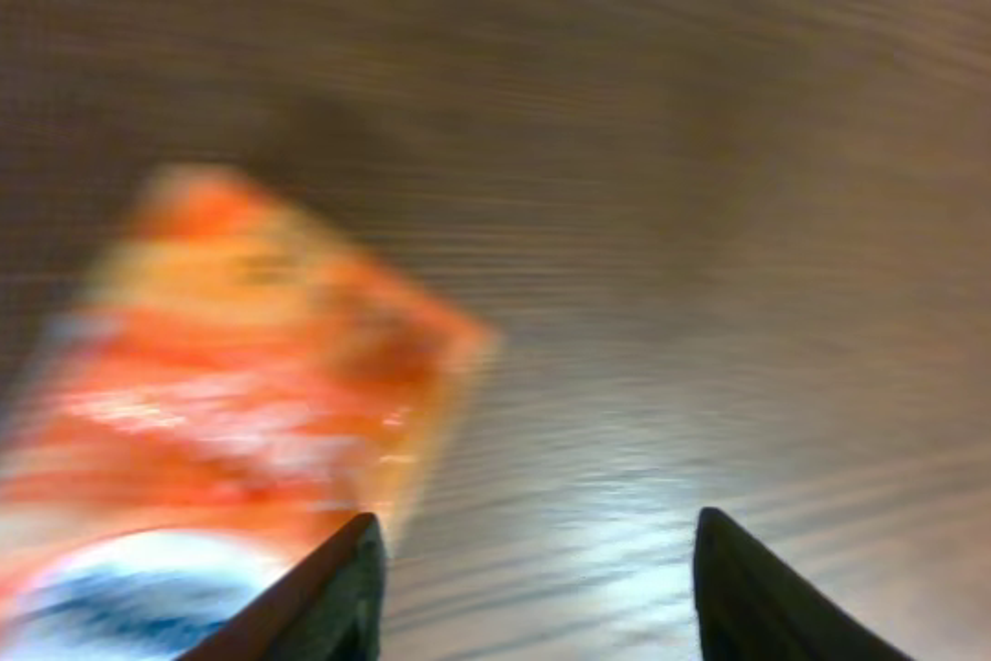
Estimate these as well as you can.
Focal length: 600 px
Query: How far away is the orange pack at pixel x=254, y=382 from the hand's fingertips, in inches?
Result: 2.5 in
